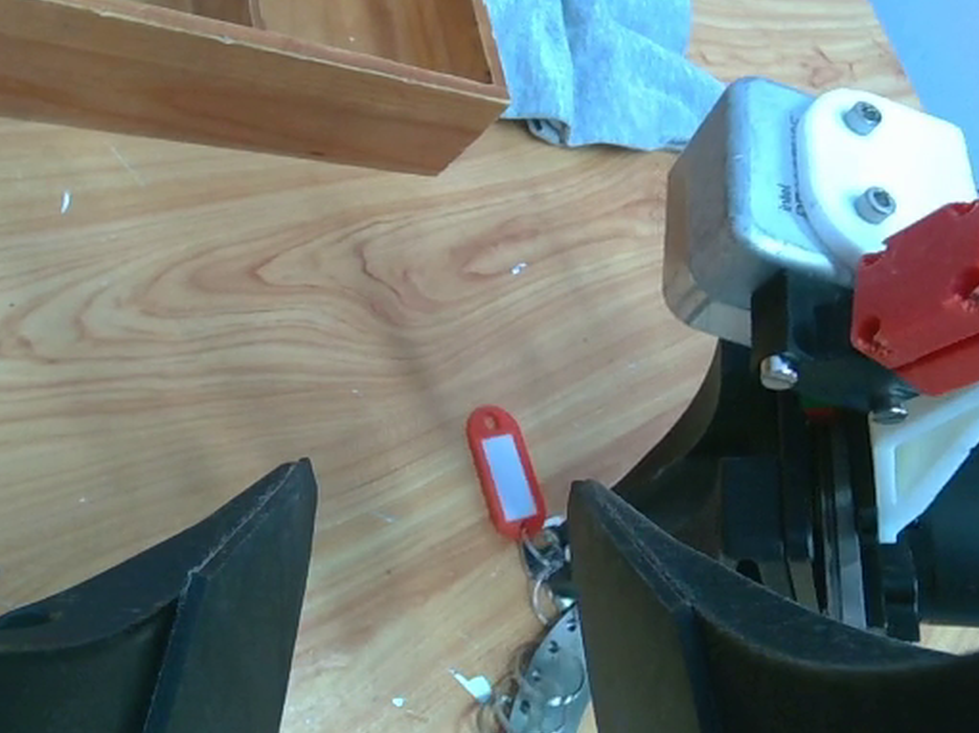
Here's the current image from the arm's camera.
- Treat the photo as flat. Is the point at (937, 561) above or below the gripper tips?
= below
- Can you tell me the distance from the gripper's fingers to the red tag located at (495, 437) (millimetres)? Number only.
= 120
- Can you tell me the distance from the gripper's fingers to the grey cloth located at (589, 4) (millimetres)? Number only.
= 277
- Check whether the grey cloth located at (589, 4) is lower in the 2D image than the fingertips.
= no
